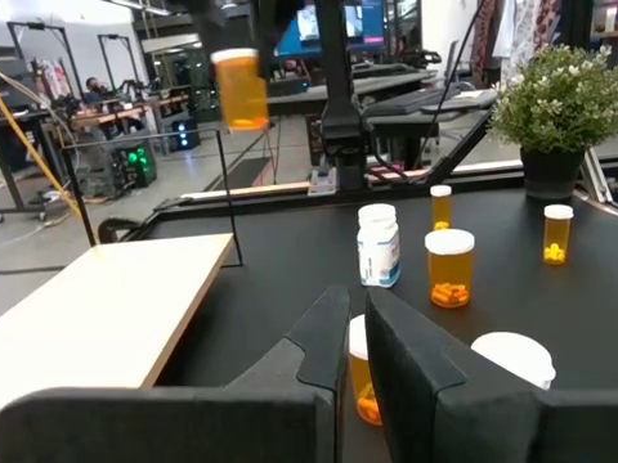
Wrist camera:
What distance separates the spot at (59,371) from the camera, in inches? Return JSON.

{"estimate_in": 12.4}

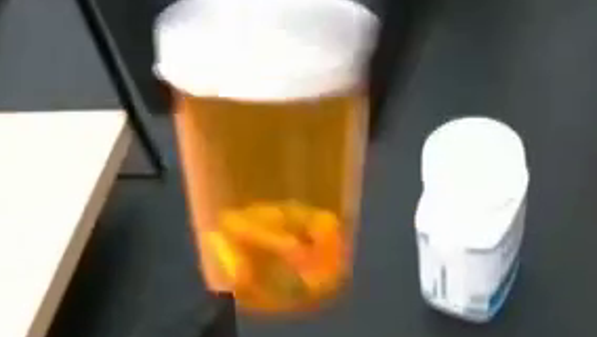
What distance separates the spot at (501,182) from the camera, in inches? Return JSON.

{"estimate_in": 10.1}

